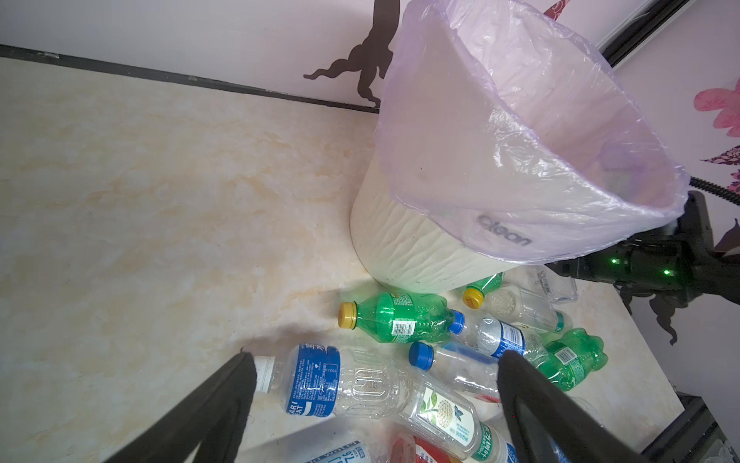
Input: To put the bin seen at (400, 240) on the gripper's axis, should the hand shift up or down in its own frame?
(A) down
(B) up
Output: A
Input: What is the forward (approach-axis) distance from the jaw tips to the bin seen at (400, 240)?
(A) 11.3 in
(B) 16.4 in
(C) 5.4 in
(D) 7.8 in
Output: D
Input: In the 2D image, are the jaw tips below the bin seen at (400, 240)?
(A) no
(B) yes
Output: B
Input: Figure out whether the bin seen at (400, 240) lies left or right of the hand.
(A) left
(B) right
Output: B
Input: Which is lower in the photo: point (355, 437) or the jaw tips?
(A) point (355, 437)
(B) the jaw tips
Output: A
